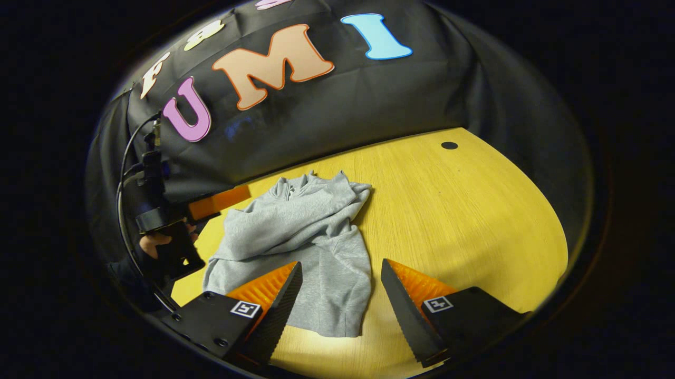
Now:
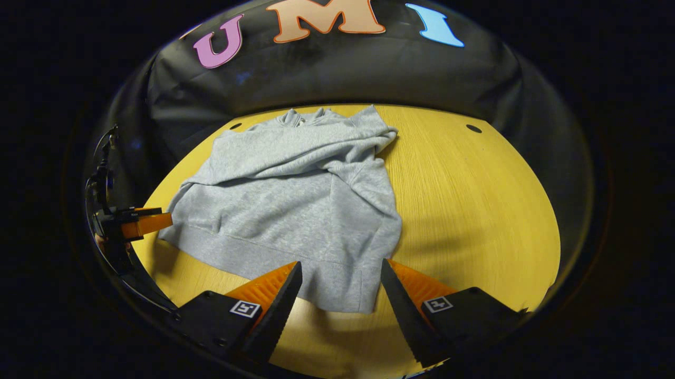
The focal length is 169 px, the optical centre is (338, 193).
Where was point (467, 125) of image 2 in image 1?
[442, 144]
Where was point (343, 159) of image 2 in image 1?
[324, 234]
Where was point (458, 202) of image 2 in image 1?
[429, 247]
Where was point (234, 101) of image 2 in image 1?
[228, 173]
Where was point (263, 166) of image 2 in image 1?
[269, 245]
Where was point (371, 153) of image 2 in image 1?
[346, 223]
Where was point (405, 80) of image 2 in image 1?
[370, 118]
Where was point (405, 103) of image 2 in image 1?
[378, 141]
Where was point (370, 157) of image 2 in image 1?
[345, 227]
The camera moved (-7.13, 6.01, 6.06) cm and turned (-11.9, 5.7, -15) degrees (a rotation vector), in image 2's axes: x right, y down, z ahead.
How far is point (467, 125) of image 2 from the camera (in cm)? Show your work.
In image 1: (442, 144)
Lens distortion: too large to triangulate
Depth ~ 36.4 cm
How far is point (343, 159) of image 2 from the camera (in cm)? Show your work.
In image 1: (324, 234)
Lens distortion: small
Without the rotation = (324, 234) rotated by (11.9, -5.7, 15) degrees = (302, 192)
Disparity in x = 302 - 343 = -41 px
Pixels from centre = 302 - 338 = -36 px
Depth = (focal length * move right - pixels from centre * move ahead) / disparity = (169 * (-7.13) - (-36) * 6.06) / (-41) = (-1204.97 - (-218.16)) / (-41) = -986.81 / (-41) = 24.1 cm
